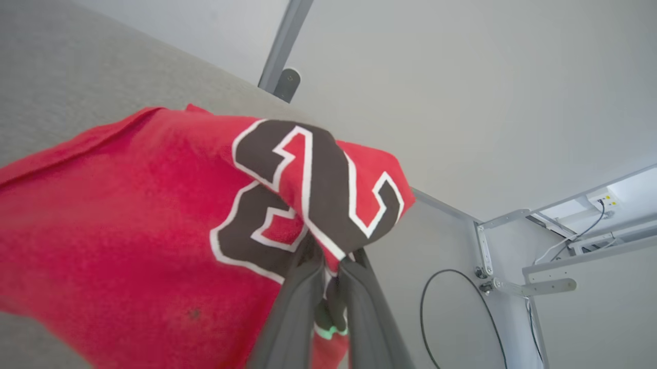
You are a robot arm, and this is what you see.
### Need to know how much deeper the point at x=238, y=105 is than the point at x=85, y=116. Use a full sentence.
The range offset of the point at x=238, y=105 beyond the point at x=85, y=116 is 10 cm.

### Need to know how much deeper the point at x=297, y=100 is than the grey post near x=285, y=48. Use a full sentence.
The range offset of the point at x=297, y=100 beyond the grey post near x=285, y=48 is 12 cm.

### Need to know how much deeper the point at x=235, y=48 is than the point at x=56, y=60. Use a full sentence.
The range offset of the point at x=235, y=48 beyond the point at x=56, y=60 is 24 cm.

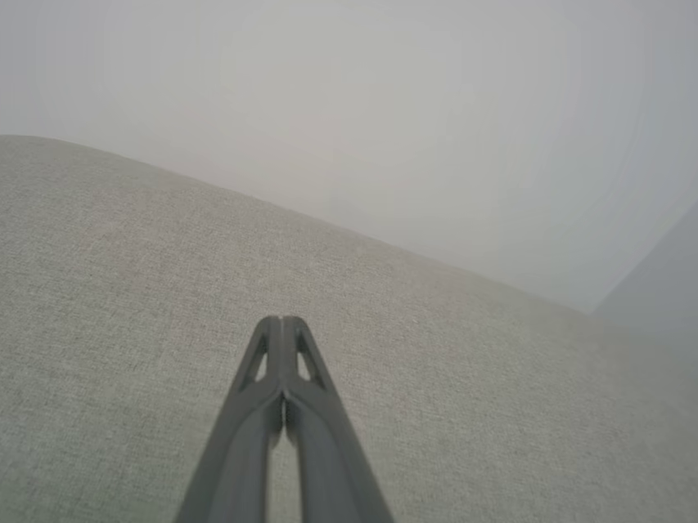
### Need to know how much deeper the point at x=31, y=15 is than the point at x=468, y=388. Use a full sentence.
The range offset of the point at x=31, y=15 beyond the point at x=468, y=388 is 16 cm.

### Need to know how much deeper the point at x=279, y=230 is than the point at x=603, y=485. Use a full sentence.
The range offset of the point at x=279, y=230 beyond the point at x=603, y=485 is 11 cm.

